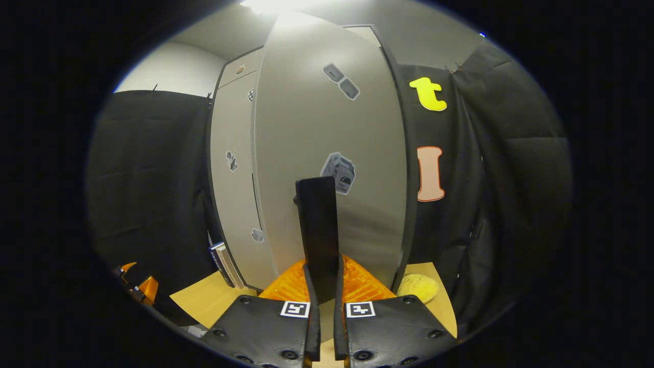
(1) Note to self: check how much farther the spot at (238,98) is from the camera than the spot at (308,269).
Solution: 1.9 inches
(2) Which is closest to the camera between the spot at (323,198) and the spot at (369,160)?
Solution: the spot at (323,198)
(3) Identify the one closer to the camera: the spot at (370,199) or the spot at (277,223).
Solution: the spot at (277,223)
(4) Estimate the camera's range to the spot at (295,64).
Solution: 4.8 inches
